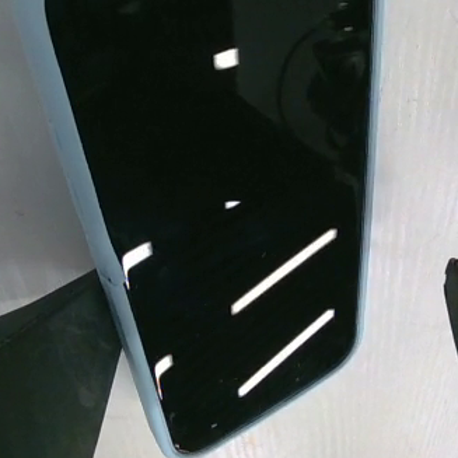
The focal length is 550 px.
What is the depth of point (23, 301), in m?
0.143
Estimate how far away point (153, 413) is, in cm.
14.5
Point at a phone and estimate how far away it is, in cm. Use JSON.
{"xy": [200, 24], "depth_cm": 10.2}
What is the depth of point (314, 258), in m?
0.149
